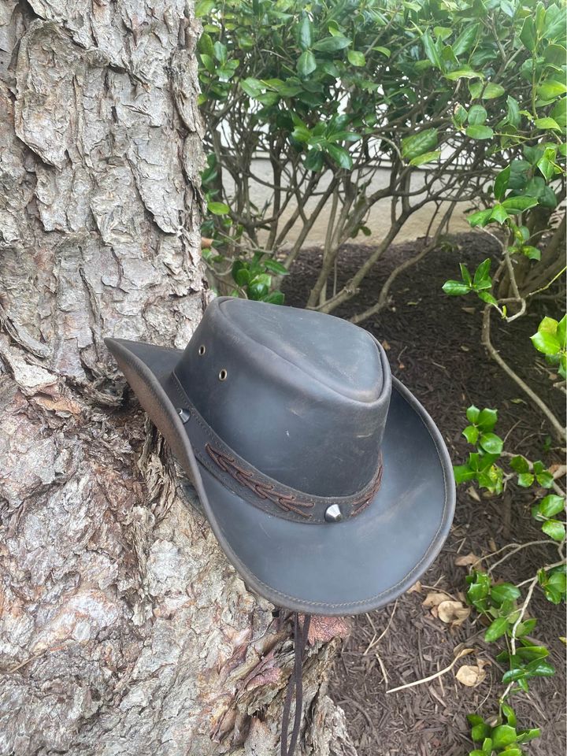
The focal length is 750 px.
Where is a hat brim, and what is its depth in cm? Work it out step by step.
Location: (318, 549)
Endpoints: (105, 341), (434, 558)
Apparent span = sqrt((434 - 105)**2 + (558 - 341)**2) = 394 px
Real span ~ 33.3 cm
Depth = focal length * real span / apparent span = 750 * 33.3 / 394 = 63.4 cm
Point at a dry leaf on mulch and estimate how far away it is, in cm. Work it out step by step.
Location: (446, 609)
Endpoints: (425, 597), (465, 618)
Apparent span = sqrt((465 - 425)**2 + (618 - 597)**2) = 45 px
Real span ~ 6.7 cm
Depth = focal length * real span / apparent span = 750 * 6.7 / 45 = 111.7 cm
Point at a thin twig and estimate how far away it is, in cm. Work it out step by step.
Location: (435, 675)
Endpoints: (387, 692), (473, 650)
Apparent span = sqrt((473 - 387)**2 + (692 - 650)**2) = 96 px
Real span ~ 13.8 cm
Depth = focal length * real span / apparent span = 750 * 13.8 / 96 = 107.8 cm
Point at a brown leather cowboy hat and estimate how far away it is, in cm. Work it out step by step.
Location: (302, 453)
Endpoints: (195, 332), (415, 580)
Apparent span = sqrt((415 - 195)**2 + (580 - 332)**2) = 332 px
Real span ~ 27.2 cm
Depth = focal length * real span / apparent span = 750 * 27.2 / 332 = 61.4 cm
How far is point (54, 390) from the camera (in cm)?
70.8
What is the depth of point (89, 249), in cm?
71.5
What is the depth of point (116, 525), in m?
0.721
